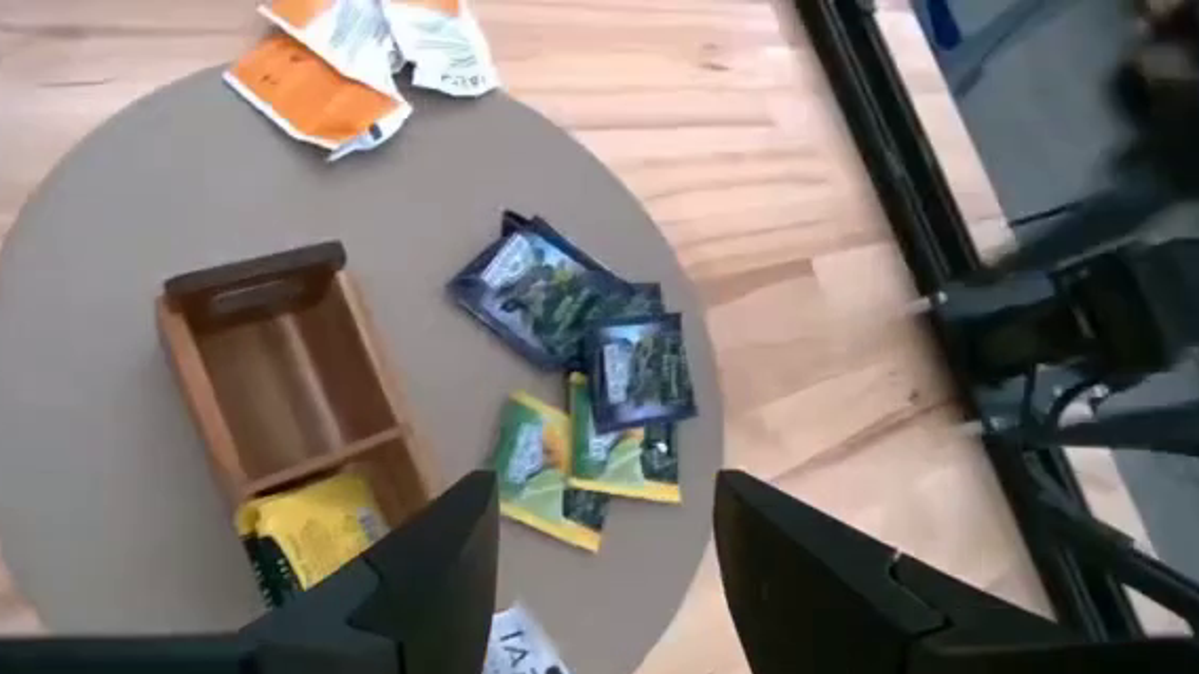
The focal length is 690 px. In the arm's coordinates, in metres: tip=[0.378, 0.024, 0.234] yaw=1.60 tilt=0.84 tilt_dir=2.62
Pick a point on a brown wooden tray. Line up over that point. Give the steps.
Brown wooden tray: pixel (283, 396)
Going straight down, the gripper lands at: (306, 582)
Error right in the image ≈ -0.021 m
Error up in the image ≈ 0.082 m
Image right, in the arm's axes = (cos(yaw), sin(yaw)) = (cos(1.60), sin(1.60)) = (-0.029, 1.000)
Image up, in the arm's axes = (-sin(yaw), cos(yaw)) = (-1.000, -0.029)
Move = error right · image right + error up · image up = -0.021 · (-0.029, 1.000) + 0.082 · (-1.000, -0.029) = (-0.081, -0.023) m
Goal = tip + move = (0.378, 0.024) + (-0.081, -0.023) = (0.297, 0.001) m
Length of the move = √((-0.081)² + (-0.023)²) = 0.084 m
Lined up to begin with (within 0.02 m)? 0.084 ≥ 0.02, so no
